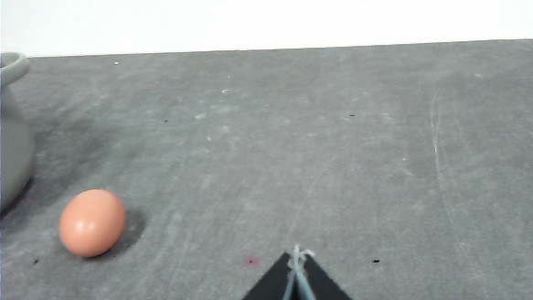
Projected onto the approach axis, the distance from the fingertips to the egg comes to 5.6 inches.
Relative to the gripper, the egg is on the left.
